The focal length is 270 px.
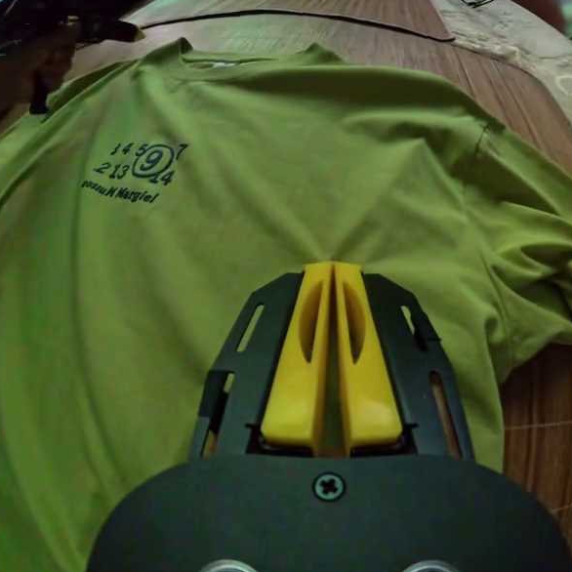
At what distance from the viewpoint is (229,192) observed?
0.167 meters

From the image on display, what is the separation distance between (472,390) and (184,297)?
0.535 feet

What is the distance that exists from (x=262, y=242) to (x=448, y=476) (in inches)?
5.42

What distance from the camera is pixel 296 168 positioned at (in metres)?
0.171

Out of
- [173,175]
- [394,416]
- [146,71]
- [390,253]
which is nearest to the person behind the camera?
[394,416]

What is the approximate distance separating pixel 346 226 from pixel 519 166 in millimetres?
170

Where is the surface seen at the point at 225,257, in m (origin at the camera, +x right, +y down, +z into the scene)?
(-0.035, -0.016, 0.155)

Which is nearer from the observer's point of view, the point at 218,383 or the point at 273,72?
the point at 218,383

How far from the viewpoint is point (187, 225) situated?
0.543 ft

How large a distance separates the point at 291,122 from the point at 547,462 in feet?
0.982

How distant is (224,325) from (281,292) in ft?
0.177

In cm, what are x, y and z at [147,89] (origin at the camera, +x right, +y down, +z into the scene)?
(-14.9, -19.4, 22.0)

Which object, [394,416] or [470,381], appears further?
[470,381]

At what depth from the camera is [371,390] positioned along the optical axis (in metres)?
0.067

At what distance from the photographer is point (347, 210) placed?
0.498 feet

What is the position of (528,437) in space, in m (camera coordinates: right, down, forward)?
(0.141, 0.095, 0.105)

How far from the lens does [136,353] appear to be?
14.5cm

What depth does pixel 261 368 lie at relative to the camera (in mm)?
77

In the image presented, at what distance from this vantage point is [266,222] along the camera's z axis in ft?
0.515

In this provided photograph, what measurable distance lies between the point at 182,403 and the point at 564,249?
24.6cm

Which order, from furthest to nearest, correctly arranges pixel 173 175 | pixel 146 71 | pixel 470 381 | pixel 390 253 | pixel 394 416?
pixel 146 71 → pixel 173 175 → pixel 390 253 → pixel 470 381 → pixel 394 416

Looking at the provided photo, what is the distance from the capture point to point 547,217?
0.410 feet

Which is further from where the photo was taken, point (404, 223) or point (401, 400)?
point (404, 223)
